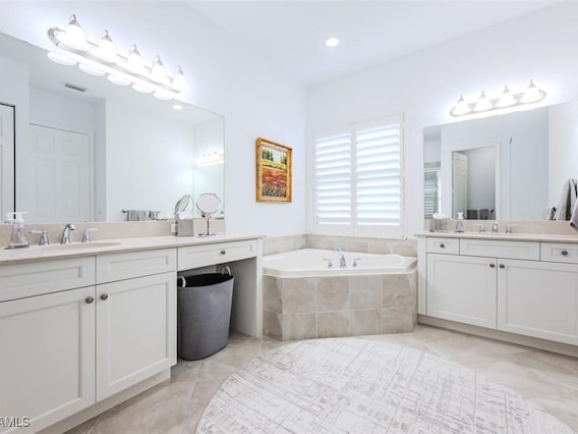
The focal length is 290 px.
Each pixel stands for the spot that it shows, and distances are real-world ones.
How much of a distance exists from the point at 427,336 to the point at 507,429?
1.08 meters

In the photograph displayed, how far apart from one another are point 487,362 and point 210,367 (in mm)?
1874

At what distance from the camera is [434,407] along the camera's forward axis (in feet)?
5.00

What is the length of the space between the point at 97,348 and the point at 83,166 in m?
1.11

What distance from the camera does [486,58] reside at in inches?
109

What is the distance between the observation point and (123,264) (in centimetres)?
148

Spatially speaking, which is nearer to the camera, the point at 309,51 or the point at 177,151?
the point at 177,151

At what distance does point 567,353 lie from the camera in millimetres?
2104

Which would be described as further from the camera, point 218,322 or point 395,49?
point 395,49

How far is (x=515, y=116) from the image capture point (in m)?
2.65

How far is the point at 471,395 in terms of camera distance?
162 cm

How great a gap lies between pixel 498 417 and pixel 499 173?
209 cm

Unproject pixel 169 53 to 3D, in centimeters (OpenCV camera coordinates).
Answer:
(-94, -128, 229)

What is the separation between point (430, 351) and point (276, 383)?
1193mm

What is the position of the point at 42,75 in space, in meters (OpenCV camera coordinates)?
(-1.41, -0.80, 1.65)

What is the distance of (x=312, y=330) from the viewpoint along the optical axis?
2.36m

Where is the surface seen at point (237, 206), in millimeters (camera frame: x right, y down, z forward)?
(-506, -105, 2876)

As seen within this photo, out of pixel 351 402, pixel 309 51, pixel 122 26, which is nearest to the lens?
pixel 351 402

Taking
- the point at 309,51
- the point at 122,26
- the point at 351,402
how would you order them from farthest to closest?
the point at 309,51 > the point at 122,26 > the point at 351,402

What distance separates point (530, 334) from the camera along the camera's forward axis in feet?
7.14

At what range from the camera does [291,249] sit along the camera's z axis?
3.60 metres

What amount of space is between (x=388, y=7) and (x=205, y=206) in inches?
88.0
